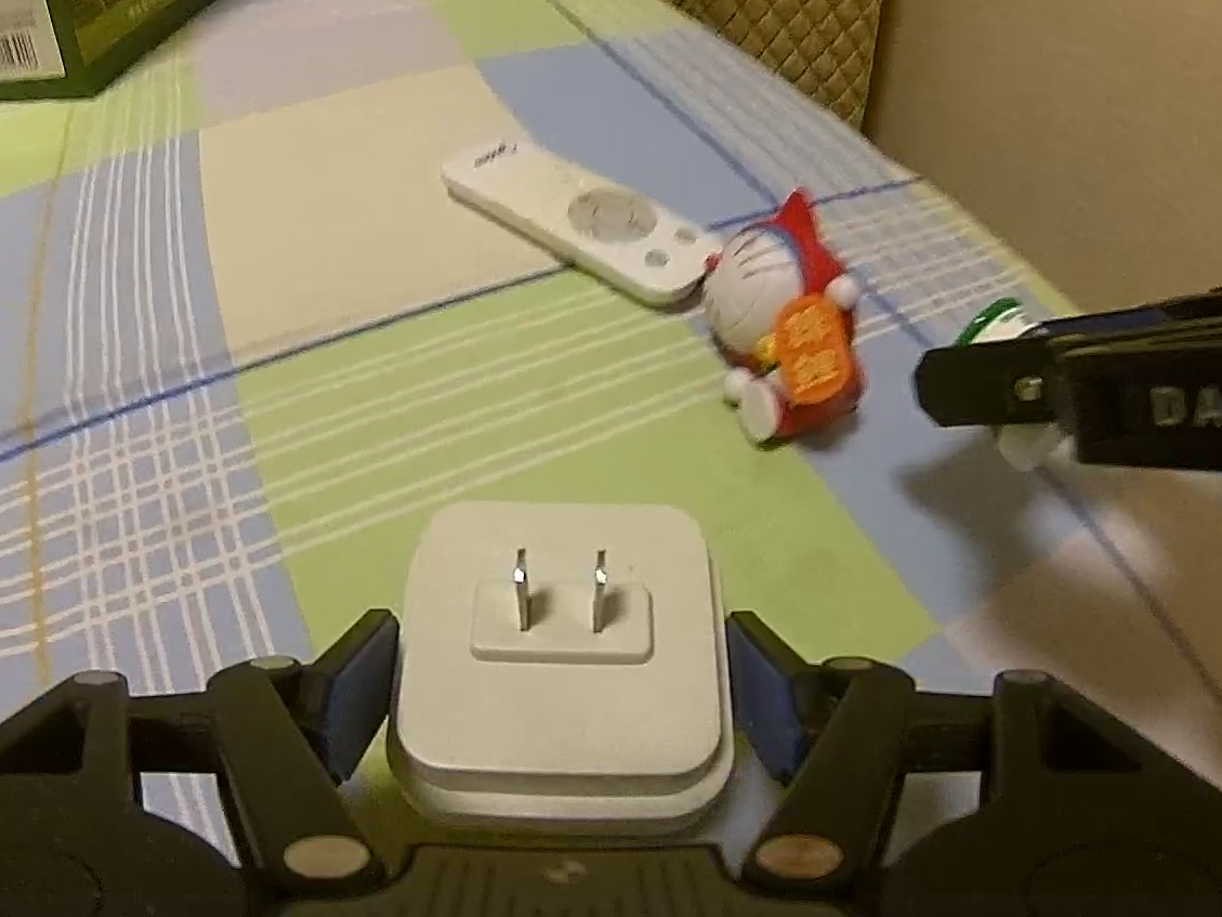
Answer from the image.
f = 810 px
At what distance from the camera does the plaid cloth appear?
274 mm or so.
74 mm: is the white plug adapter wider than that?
No.
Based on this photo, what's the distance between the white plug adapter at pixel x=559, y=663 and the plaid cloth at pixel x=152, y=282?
Looks like 232 mm.
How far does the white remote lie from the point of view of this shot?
Estimated at 278 mm.
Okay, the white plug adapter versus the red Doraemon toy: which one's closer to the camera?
The white plug adapter is nearer.
